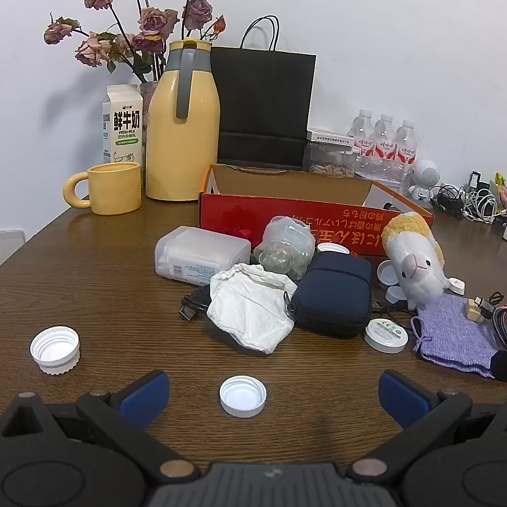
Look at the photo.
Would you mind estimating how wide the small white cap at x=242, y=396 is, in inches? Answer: 1.2 inches.
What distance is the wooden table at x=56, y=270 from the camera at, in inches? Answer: 12.8 inches.
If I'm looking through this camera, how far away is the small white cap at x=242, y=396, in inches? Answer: 7.9 inches.
